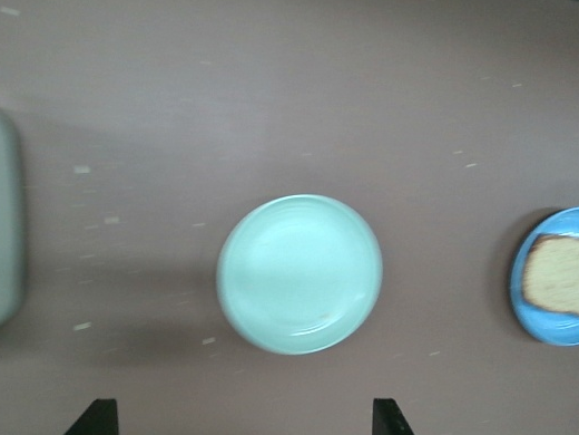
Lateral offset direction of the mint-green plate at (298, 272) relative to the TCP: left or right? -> right
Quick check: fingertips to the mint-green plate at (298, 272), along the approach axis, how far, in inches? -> 15.1
